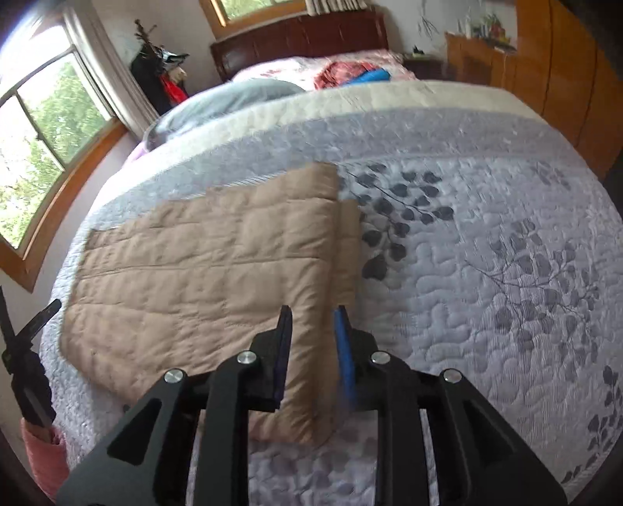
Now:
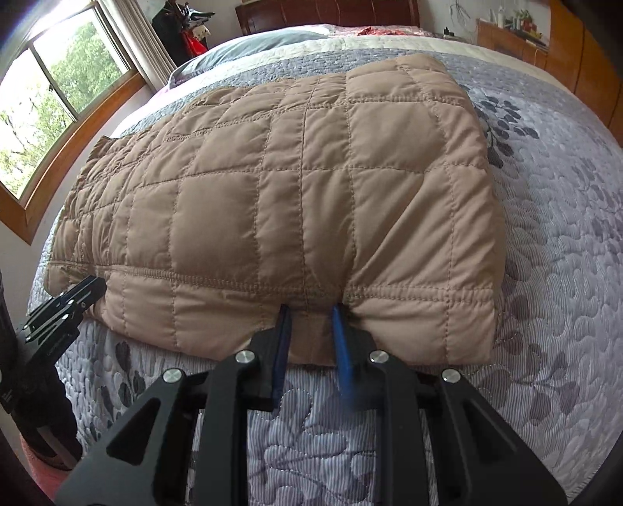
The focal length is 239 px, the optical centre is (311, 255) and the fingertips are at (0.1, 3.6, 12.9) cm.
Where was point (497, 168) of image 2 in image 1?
[378, 281]
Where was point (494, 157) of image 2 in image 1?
[380, 267]
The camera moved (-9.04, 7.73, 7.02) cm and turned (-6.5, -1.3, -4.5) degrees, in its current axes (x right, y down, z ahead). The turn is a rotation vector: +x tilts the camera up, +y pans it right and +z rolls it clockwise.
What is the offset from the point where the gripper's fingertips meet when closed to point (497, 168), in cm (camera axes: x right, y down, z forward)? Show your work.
In image 1: (378, 281)
Lens distortion: too large to triangulate
Estimated depth: about 14.4 cm
Right of the camera: about 15.5 cm
Down from the camera: about -7.3 cm
From the fingertips = (right, down, depth) - fingertips = (15.5, -7.3, 14.4) - (0.1, 3.6, 12.9) = (15.4, -10.9, 1.5) cm
Between the fingers? no
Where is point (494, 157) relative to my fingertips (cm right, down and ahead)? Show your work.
In image 1: (380, 267)
Lens distortion: too large to triangulate
Estimated depth: about 14.9 cm
Right of the camera: about 15.8 cm
Down from the camera: about -8.5 cm
From the fingertips = (right, down, depth) - fingertips = (15.8, -8.5, 14.9) - (0.1, 3.6, 12.9) = (15.7, -12.1, 2.0) cm
Between the fingers? no
